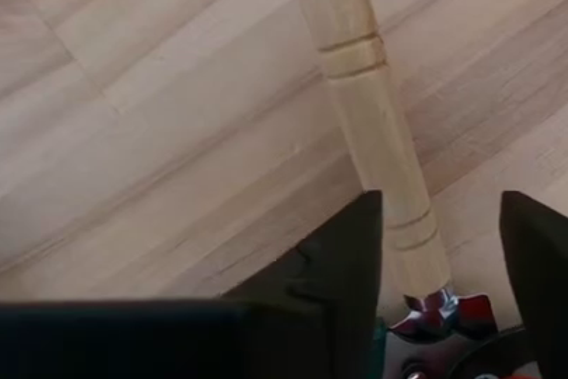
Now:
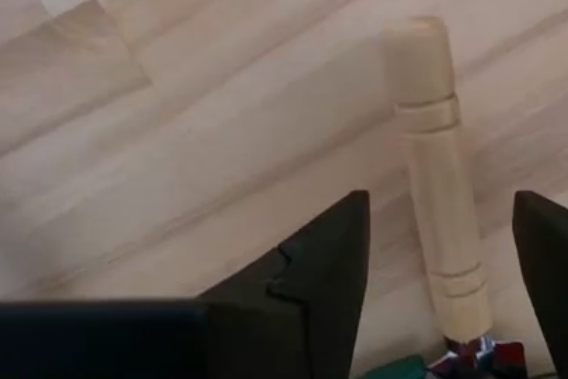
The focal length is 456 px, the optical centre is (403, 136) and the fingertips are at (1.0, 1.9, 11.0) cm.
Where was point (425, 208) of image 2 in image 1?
[360, 153]
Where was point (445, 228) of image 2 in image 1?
[385, 176]
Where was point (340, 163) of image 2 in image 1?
[278, 125]
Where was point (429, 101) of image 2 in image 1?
[348, 42]
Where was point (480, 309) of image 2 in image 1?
[434, 261]
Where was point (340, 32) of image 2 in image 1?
out of view
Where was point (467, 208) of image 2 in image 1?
[406, 150]
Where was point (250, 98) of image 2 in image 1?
[179, 66]
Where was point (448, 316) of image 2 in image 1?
[401, 271]
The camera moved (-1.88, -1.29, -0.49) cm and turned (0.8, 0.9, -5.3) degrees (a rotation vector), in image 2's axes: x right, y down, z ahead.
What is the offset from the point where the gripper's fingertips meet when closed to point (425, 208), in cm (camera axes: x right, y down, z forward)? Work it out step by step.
Same point in image 1: (360, 153)
Lens distortion: small
Without the rotation = (360, 153) rotated by (-0.8, -0.9, 5.3) degrees = (351, 155)
Disparity in x = 351 - 425 = -74 px
Pixels from centre = 351 - 403 = -52 px
Depth = (focal length · move right - pixels from centre · move ahead) / disparity = (456 · (-1.88) - (-52) · (-0.49)) / (-74) = (-857.28 - 25.48) / (-74) = -882.76 / (-74) = 11.9 cm
Right of the camera = (x - centre x) · depth / focal length = (425 - 403) · 11.9 / 456 = 0.6 cm
Down from the camera = (y - centre y) · depth / focal length = (208 - 136) · 11.9 / 456 = 1.9 cm
From the fingertips = (right, down, depth) - fingertips = (0.6, 1.9, 11.9) - (1.0, 1.9, 11.0) = (-0.4, 0.0, 0.9) cm
Between the fingers? maybe
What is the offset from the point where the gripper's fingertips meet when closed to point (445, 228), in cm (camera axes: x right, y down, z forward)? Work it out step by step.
Same point in image 1: (385, 176)
Lens distortion: small
Without the rotation = (385, 176) rotated by (-0.8, -0.9, 5.3) degrees = (374, 180)
Disparity in x = 374 - 445 = -71 px
Pixels from centre = 374 - 403 = -29 px
Depth = (focal length · move right - pixels from centre · move ahead) / disparity = (456 · (-1.88) - (-29) · (-0.49)) / (-71) = (-857.28 - 14.21) / (-71) = -871.49 / (-71) = 12.3 cm
Right of the camera = (x - centre x) · depth / focal length = (445 - 403) · 12.3 / 456 = 1.1 cm
Down from the camera = (y - centre y) · depth / focal length = (228 - 136) · 12.3 / 456 = 2.5 cm
From the fingertips = (right, down, depth) - fingertips = (1.1, 2.5, 12.3) - (1.0, 1.9, 11.0) = (0.1, 0.6, 1.3) cm
Between the fingers? maybe
